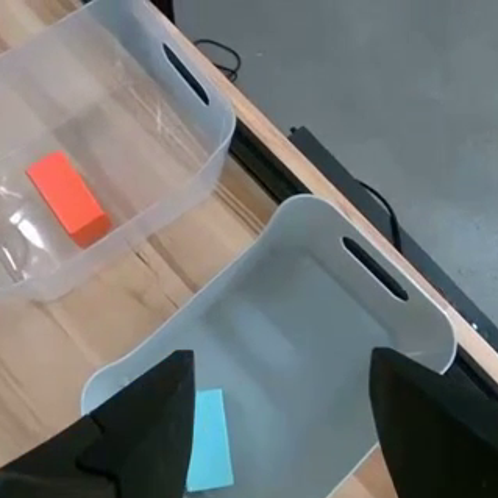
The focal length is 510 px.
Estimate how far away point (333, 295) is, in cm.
38.3
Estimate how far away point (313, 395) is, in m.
0.37
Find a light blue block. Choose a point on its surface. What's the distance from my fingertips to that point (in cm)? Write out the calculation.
Where the fingertips would meet: at (290, 369), depth ≈ 10.9 cm
Light blue block: at (211, 475), depth ≈ 32.1 cm
Ahead = object depth − fingertip depth = 32.1 − 10.9 = 21.2 cm
Right of the fingertips ≈ -2.9 cm
Down from the fingertips ≈ 10.4 cm
Distance = √(ahead² + right² + down²) = √(21.2² + (-2.9)² + 10.4²) = 23.8 cm
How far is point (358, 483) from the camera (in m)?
0.35
